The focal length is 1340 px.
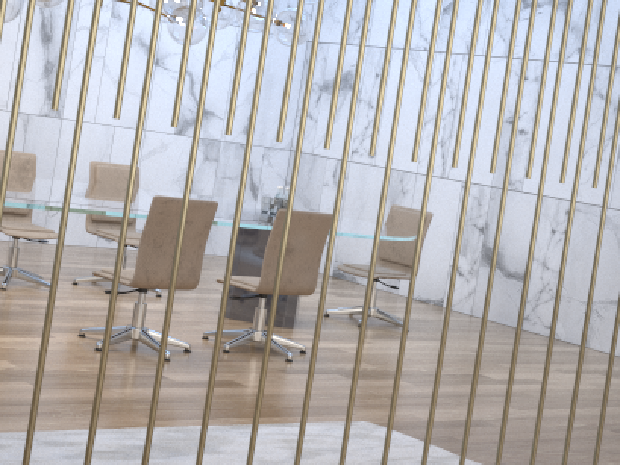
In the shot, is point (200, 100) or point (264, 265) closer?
point (200, 100)

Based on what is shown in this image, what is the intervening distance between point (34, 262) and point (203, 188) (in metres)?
3.07

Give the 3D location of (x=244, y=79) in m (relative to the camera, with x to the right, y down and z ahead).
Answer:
(-0.71, -1.67, 14.57)

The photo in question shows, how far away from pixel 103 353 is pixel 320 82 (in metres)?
10.5

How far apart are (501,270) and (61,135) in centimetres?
446

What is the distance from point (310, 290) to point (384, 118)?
528 cm

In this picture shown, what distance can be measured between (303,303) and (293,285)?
2972 millimetres

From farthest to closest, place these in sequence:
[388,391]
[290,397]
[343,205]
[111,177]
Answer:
[343,205], [111,177], [388,391], [290,397]

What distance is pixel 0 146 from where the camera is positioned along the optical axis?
12761 millimetres

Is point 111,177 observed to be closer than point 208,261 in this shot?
Yes

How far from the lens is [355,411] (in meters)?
7.68

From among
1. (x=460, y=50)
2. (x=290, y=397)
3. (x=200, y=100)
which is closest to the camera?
(x=200, y=100)

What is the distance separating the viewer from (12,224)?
10.2 meters

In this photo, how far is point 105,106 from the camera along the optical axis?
13.5 meters

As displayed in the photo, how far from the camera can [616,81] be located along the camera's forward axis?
11.9 meters

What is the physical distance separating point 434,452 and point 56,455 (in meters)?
2.10

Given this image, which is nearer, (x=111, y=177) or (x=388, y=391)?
(x=388, y=391)

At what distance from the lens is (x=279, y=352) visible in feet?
29.4

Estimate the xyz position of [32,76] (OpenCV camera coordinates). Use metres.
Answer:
(-2.68, -1.51, 12.86)

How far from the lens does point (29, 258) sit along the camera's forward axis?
11997 millimetres

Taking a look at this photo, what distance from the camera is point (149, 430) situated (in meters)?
4.76

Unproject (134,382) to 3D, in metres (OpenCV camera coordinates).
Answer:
(-0.97, 0.82, 7.48)

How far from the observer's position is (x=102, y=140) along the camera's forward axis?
13.5 metres
